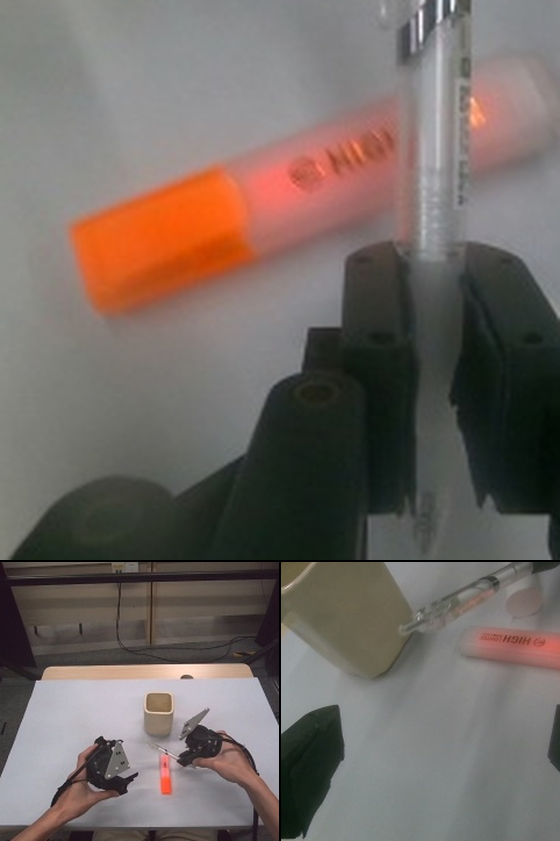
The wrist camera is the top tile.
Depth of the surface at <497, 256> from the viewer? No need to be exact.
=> Its depth is about 9 cm.
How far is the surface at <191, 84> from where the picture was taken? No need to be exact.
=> 17 cm.
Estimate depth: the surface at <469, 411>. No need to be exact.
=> The camera is 8 cm from the surface at <469, 411>.
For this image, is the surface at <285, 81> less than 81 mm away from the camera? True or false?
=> False.
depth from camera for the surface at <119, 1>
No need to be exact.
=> The depth is 18 cm.
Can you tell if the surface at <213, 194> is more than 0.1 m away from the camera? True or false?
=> True.
